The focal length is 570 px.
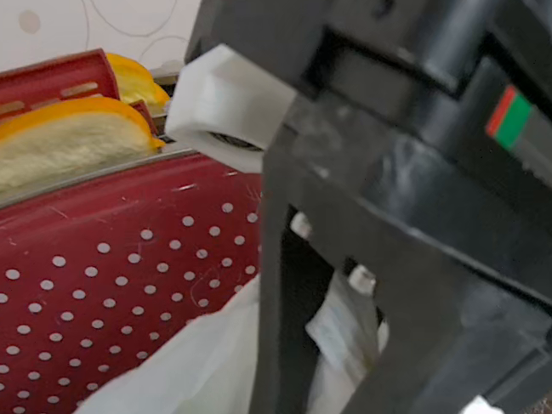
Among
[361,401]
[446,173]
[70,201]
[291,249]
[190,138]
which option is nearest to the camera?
[446,173]

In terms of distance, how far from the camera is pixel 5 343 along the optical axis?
15.99 inches

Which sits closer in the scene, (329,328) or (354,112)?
(354,112)

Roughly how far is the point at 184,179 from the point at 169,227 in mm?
29

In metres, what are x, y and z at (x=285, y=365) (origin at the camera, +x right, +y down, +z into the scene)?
(0.003, 0.031, 0.121)

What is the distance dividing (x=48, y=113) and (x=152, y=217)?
75mm

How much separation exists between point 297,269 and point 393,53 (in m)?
0.066

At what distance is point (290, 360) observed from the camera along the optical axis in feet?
0.399

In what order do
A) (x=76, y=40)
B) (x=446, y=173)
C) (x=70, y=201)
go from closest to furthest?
(x=446, y=173), (x=70, y=201), (x=76, y=40)

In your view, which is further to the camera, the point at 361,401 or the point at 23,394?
the point at 23,394

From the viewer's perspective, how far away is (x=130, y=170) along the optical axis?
384 mm

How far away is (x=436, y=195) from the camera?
63 mm

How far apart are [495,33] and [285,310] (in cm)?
7.6

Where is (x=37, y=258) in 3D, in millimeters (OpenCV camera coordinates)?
(-126, 29, 382)

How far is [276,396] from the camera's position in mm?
121

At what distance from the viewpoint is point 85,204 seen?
0.378 metres

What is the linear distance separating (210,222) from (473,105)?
0.335m

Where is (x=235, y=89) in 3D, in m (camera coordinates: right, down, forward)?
(-0.009, -0.029, 0.169)

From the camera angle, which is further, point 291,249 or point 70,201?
point 70,201

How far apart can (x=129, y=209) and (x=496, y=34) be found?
13.24 inches

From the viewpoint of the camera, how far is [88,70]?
0.396 meters

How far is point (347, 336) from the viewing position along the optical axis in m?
0.119

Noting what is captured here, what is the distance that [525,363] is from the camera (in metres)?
0.087
